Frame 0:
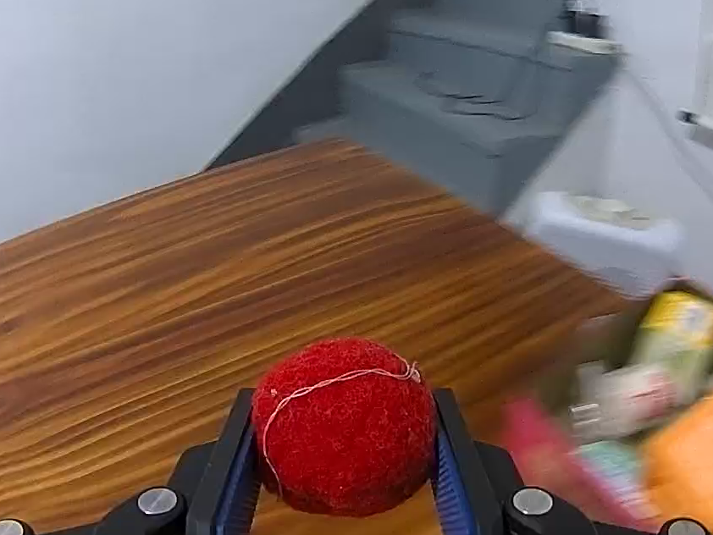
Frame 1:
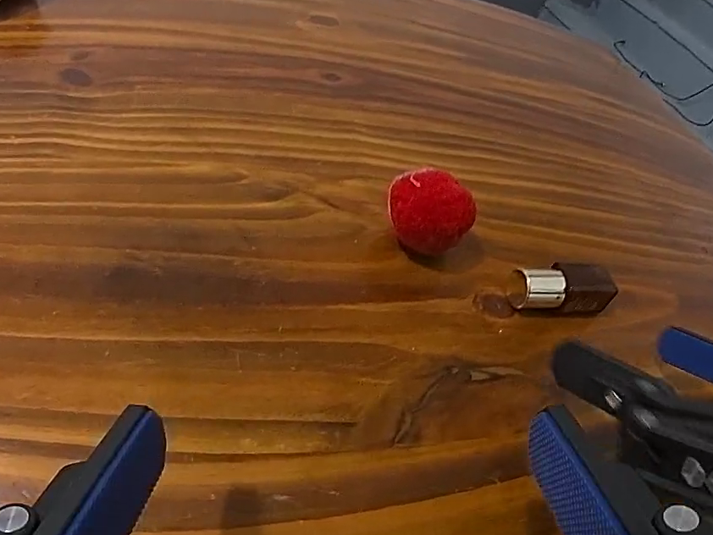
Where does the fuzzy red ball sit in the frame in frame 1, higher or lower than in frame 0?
Higher.

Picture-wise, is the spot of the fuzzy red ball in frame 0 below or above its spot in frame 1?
Below.

